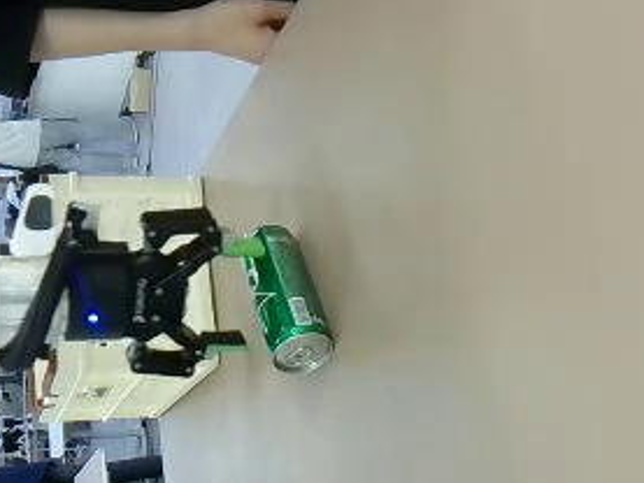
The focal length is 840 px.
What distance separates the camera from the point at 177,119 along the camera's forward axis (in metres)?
5.201

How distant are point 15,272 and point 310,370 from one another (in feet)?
0.847

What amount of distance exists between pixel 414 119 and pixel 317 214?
0.551 ft

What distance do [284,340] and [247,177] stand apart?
0.987 ft

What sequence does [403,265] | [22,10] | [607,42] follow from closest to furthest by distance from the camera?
[607,42], [403,265], [22,10]

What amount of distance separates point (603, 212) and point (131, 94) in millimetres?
6117

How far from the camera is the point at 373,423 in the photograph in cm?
62.0

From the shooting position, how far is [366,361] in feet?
2.091

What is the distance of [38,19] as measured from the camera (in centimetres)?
81.6

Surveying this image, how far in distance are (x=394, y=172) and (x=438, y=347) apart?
0.450ft

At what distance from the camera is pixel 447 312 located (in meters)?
0.533

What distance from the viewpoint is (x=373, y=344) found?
628 millimetres

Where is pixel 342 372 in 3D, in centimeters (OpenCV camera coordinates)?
(1.7, 10.5, 67.1)

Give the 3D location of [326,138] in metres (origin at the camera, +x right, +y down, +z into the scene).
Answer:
(0.004, -0.089, 0.724)

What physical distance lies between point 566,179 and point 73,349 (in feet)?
2.066

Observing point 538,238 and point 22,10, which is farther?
point 22,10

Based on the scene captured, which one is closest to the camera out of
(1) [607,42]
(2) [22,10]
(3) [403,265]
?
(1) [607,42]

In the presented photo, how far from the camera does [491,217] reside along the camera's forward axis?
1.634 ft

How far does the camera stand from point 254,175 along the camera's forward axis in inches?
35.40

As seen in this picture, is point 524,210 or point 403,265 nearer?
point 524,210

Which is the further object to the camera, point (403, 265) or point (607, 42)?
point (403, 265)

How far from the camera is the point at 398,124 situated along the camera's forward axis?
606mm

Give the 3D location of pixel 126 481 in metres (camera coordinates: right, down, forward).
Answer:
(-0.854, 1.040, 3.508)
